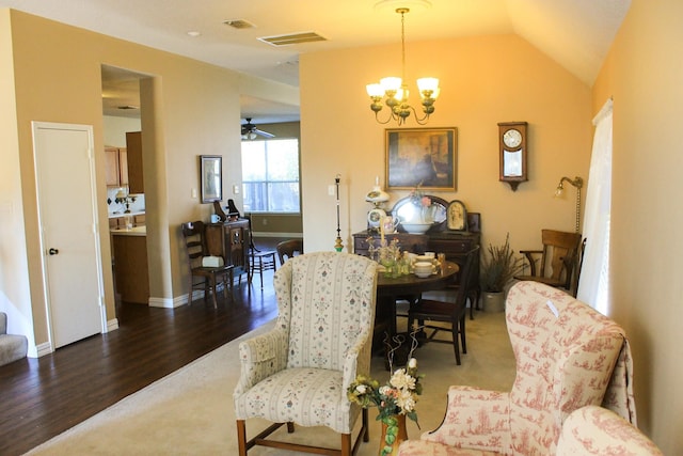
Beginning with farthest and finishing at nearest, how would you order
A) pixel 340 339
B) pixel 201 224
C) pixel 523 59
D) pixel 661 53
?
1. pixel 201 224
2. pixel 523 59
3. pixel 340 339
4. pixel 661 53

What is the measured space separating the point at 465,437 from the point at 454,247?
352 cm

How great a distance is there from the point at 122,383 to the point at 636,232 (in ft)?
11.6

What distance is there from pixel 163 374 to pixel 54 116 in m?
2.47

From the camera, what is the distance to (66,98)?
4883 mm

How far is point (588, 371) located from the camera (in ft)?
5.51

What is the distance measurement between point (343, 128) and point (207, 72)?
196cm

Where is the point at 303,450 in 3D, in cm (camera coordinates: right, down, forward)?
(-19, 112, 274)

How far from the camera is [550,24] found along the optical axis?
389cm

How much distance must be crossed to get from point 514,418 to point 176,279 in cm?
496

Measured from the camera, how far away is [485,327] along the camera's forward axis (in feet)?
17.0

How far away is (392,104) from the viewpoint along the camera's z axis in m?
4.79

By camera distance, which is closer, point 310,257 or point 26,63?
point 310,257

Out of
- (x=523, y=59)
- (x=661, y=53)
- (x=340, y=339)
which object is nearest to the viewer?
(x=661, y=53)

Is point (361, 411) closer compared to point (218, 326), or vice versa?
point (361, 411)

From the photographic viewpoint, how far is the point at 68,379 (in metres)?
4.10

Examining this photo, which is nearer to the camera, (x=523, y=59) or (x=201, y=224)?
(x=523, y=59)

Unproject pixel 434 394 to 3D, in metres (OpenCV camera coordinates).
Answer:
(0.63, 1.13, 3.67)

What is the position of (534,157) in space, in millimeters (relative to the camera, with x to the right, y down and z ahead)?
(1979, -723, 5566)

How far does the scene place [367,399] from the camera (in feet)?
7.35

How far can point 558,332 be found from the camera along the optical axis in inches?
77.1

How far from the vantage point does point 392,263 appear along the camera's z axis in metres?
4.00

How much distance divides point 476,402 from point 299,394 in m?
0.89
